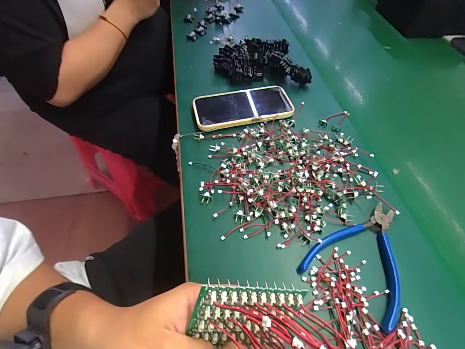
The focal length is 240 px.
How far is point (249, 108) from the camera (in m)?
0.417
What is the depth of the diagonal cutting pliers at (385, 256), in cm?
28.7
